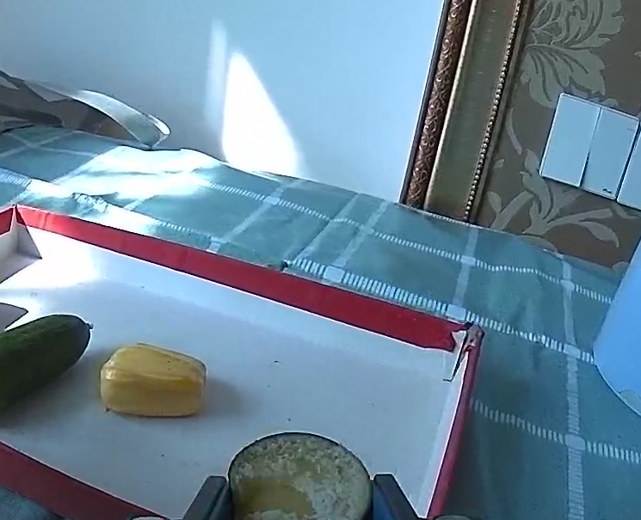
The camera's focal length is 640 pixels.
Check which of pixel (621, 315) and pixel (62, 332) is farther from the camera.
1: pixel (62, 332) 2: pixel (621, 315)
2: pixel (621, 315)
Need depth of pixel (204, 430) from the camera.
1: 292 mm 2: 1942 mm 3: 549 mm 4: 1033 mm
1: 292 mm
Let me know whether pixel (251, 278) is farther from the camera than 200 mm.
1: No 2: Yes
2: Yes
